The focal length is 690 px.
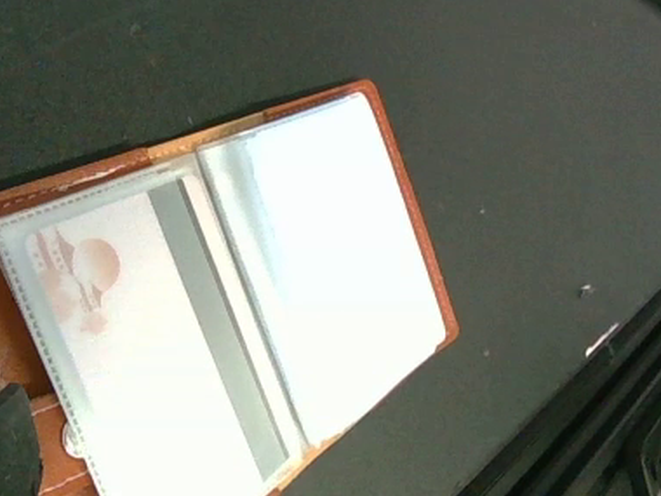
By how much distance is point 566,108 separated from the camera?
1.206 ft

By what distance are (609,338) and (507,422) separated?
0.11m

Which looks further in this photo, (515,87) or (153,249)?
(515,87)

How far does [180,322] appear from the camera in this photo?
6.98 inches

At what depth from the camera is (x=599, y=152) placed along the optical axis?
1.284ft

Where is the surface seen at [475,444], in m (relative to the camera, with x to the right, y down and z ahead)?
(0.058, 0.077, 0.275)

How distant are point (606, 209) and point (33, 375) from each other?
32.8cm

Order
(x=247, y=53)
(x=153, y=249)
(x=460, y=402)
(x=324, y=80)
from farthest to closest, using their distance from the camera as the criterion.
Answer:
1. (x=460, y=402)
2. (x=324, y=80)
3. (x=247, y=53)
4. (x=153, y=249)

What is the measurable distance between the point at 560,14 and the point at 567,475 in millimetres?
248

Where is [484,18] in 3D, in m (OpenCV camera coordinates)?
(0.074, -0.110, 0.318)

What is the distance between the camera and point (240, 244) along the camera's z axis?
0.636 feet

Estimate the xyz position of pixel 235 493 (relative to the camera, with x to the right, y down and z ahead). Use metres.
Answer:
(-0.025, 0.064, 0.183)

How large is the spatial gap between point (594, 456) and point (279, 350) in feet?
0.70

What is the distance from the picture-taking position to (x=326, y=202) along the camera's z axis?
8.58 inches

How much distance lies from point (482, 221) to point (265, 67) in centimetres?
12.6

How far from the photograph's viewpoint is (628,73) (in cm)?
44.1

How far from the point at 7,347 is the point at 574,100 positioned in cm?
32.4

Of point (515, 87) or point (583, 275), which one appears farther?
point (583, 275)

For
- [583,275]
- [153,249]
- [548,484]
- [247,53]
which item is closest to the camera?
[153,249]

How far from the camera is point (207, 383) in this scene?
0.595 feet

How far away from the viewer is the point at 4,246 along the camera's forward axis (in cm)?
14.5

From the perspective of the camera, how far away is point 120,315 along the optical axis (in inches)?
6.49

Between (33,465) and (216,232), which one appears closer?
(33,465)
